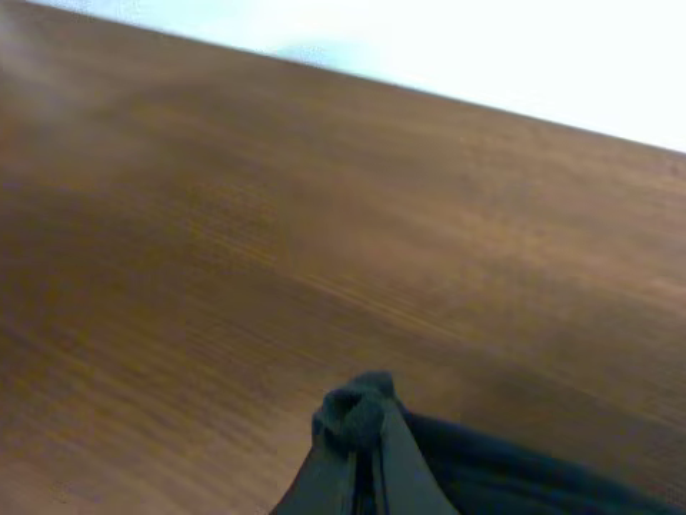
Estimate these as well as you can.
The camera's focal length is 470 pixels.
Of the two, the spot at pixel (535,53) and the spot at pixel (243,449), the one nearest the camera is the spot at pixel (243,449).
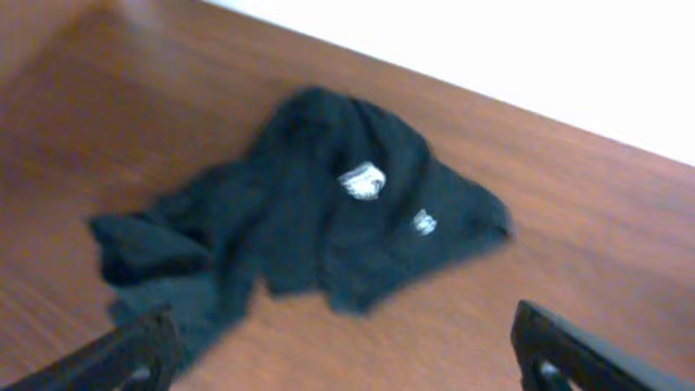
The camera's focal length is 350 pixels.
Of the two, the spot at pixel (302,22) and the spot at pixel (63,243), the one nearest the camera is the spot at pixel (63,243).
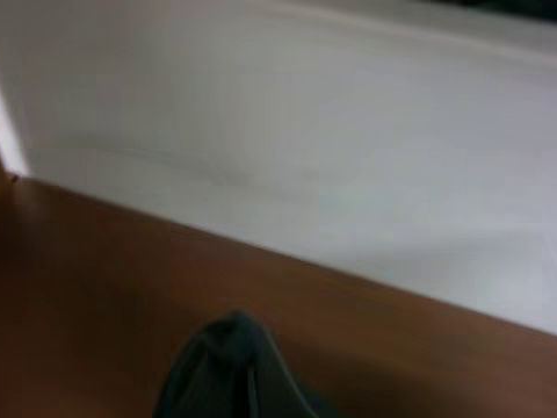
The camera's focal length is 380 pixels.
Of the two, the spot at pixel (424,294) and the spot at pixel (443,232), the one nearest the camera is the spot at pixel (443,232).
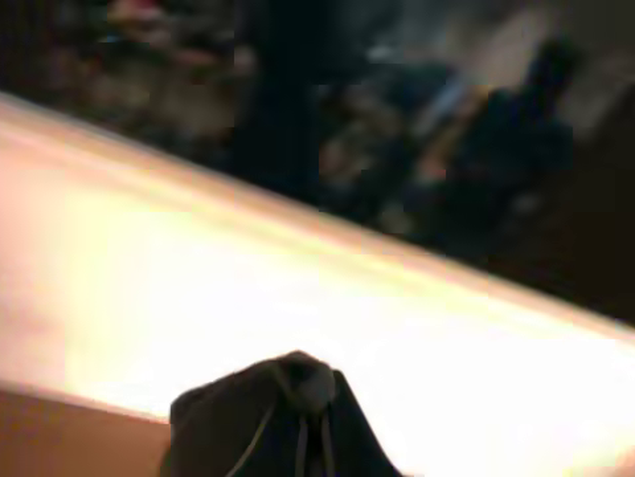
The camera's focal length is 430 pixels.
Of the two, the spot at pixel (506,359) and the spot at pixel (598,278), the one nearest the camera is the spot at pixel (506,359).
